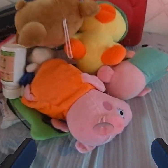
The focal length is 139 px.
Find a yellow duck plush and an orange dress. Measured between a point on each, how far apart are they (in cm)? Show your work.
Yellow duck plush: at (101, 39), depth: about 26.6 cm
Orange dress: at (57, 85), depth: about 23.3 cm
Offset in the image plane: about 12.6 cm
Depth offset = 26.6 - 23.3 = 3.3 cm
Straight-line distance = sqrt(offset in the image plane^2 + depth offset^2) = sqrt(12.6^2 + 3.3^2) = 13.0 cm
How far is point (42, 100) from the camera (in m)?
0.223
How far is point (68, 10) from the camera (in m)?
0.192
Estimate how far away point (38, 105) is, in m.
0.222
